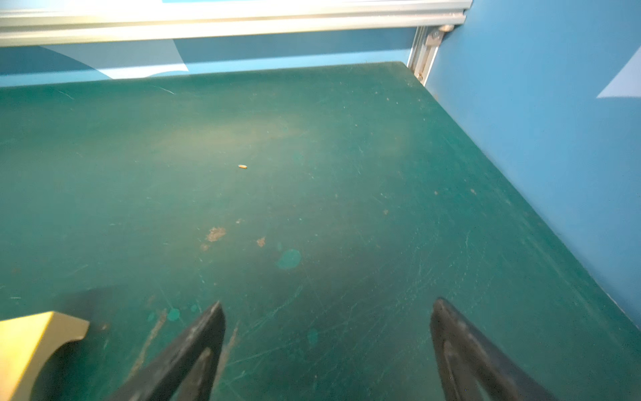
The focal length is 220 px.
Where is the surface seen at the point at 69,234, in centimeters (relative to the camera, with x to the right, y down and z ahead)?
(-21.4, 3.9, 19.0)

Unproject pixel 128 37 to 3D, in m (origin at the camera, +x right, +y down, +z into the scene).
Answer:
(-0.259, -0.182, 0.298)

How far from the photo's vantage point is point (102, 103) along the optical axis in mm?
305

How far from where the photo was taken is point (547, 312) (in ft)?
0.533

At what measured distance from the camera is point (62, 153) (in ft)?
0.806

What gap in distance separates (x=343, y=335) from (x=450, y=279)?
9.2 cm

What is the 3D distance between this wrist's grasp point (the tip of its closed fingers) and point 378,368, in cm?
8.1

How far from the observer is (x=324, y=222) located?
0.666 feet

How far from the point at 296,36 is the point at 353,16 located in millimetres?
94

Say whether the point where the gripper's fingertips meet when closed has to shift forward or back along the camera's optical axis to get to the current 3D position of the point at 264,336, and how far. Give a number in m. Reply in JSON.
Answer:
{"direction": "forward", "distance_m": 0.055}

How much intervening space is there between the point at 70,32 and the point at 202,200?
292mm

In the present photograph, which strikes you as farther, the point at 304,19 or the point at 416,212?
the point at 304,19

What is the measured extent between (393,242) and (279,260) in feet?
0.317

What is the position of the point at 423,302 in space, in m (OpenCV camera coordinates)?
(0.073, 0.080, 0.165)

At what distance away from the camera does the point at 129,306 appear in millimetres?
158

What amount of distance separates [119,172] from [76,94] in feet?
0.627

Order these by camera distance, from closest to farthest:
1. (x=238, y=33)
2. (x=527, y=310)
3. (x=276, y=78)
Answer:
(x=527, y=310) → (x=238, y=33) → (x=276, y=78)

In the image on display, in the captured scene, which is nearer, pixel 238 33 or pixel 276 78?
pixel 238 33

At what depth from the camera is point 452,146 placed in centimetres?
27.0

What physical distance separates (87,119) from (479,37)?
52.7cm

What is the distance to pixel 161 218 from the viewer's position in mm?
202

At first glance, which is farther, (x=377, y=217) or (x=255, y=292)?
(x=377, y=217)

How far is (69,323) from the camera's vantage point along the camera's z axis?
0.142 m

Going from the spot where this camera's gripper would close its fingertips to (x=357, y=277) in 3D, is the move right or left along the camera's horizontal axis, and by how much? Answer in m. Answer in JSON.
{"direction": "right", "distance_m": 0.028}

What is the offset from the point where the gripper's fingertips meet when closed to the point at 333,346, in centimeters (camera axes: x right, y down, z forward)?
(0.8, 4.8, 5.3)

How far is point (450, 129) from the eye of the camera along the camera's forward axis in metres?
0.291

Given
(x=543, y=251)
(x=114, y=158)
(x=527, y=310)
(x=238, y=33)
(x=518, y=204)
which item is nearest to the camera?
(x=527, y=310)
